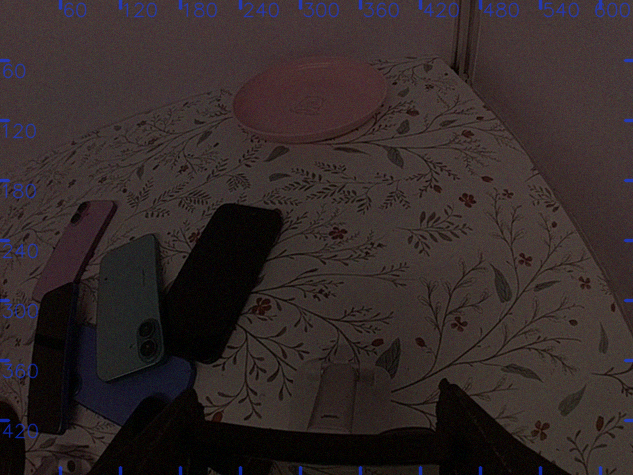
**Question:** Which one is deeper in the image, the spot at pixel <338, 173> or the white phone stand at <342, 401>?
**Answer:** spot at pixel <338, 173>

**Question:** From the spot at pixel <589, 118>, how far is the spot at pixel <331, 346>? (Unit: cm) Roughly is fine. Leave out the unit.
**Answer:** 33

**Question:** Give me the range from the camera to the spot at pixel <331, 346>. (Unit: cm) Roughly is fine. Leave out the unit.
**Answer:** 23

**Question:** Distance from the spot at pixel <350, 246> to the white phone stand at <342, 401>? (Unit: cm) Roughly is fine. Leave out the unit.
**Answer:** 14

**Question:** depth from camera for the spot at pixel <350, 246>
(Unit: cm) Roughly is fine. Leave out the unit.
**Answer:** 28

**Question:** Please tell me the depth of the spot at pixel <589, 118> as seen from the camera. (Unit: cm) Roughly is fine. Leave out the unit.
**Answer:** 25

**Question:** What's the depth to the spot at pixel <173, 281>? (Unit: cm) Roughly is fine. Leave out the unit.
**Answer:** 28

